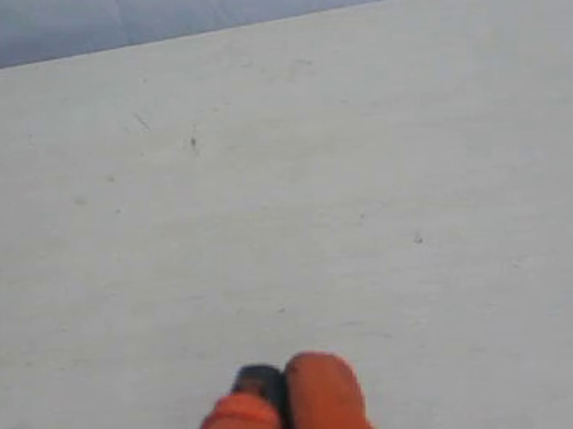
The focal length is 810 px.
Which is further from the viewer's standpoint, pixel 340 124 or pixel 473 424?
pixel 340 124

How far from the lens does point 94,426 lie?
1.177 ft

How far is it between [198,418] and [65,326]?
0.100 metres

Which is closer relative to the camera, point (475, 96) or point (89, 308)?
point (89, 308)

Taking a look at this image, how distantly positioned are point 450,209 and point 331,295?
0.088m

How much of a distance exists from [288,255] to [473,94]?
18.7 cm

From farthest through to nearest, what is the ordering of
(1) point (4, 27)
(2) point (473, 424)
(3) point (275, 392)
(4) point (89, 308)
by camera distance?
(1) point (4, 27) → (4) point (89, 308) → (2) point (473, 424) → (3) point (275, 392)

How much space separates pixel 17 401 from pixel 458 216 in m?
0.239

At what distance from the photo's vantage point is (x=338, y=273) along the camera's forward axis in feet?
1.354

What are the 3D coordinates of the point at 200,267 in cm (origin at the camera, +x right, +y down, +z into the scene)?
(-4.6, 2.8, 43.4)

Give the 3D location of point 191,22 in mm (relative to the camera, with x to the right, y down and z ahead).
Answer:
(-83, -169, 711)

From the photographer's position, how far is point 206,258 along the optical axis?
0.438 m

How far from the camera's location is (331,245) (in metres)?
0.432

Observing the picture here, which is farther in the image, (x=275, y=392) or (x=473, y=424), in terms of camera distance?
(x=473, y=424)

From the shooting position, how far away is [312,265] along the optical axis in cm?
42.1

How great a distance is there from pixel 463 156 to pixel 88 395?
25.0 centimetres

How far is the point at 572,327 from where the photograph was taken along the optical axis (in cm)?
36.3

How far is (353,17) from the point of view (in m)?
0.653

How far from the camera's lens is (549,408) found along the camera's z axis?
331 millimetres

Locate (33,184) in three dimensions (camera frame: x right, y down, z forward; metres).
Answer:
(-0.164, -0.019, 0.526)

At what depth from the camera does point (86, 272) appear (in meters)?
0.445

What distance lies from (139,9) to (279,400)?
25.38 inches

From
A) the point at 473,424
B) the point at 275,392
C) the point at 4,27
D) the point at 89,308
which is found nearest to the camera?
the point at 275,392
